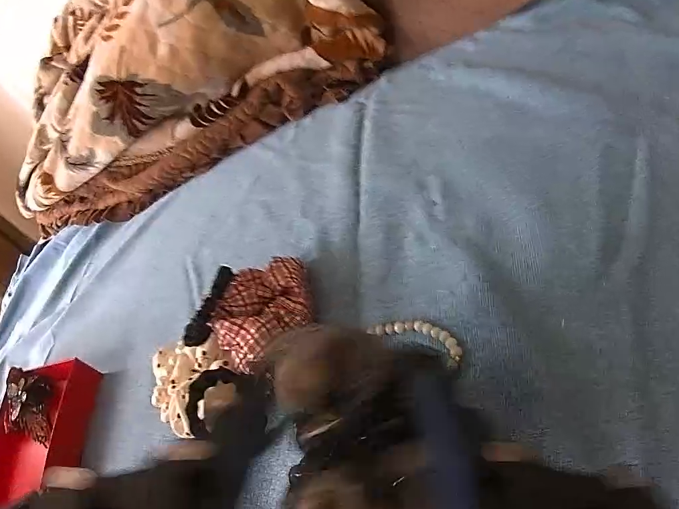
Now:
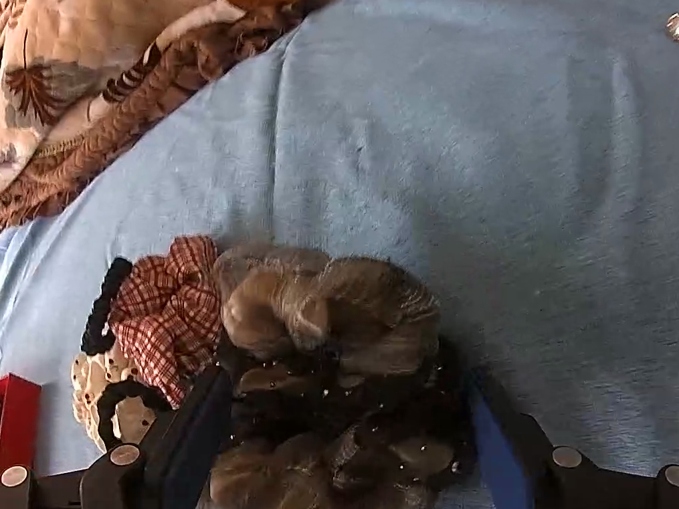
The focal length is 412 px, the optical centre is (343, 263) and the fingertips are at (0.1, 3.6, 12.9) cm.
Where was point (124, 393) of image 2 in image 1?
[217, 380]
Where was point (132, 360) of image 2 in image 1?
[228, 353]
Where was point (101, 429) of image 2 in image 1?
[188, 410]
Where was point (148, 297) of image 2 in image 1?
[249, 302]
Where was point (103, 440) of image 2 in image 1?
[187, 420]
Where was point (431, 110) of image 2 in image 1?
[493, 176]
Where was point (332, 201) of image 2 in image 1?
[409, 242]
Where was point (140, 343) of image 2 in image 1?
[241, 338]
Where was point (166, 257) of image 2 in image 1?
[265, 272]
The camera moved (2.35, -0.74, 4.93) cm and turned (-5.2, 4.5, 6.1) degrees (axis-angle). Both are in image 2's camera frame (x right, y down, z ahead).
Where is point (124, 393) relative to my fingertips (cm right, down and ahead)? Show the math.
Match in image 1: (217, 380)
Lens distortion: too large to triangulate
Depth by eye ≈ 17.6 cm
Right of the camera ≈ -10.8 cm
Down from the camera ≈ 6.4 cm
From the fingertips = (right, down, depth) - fingertips = (-10.8, 6.4, 17.6) - (0.1, 3.6, 12.9) = (-10.9, 2.8, 4.7) cm
Between the fingers? no
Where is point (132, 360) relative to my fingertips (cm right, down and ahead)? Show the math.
Match in image 1: (228, 353)
Lens distortion: too large to triangulate
Depth by eye ≈ 18.1 cm
Right of the camera ≈ -10.5 cm
Down from the camera ≈ 4.8 cm
From the fingertips = (right, down, depth) - fingertips = (-10.5, 4.8, 18.1) - (0.1, 3.6, 12.9) = (-10.6, 1.2, 5.2) cm
Between the fingers? no
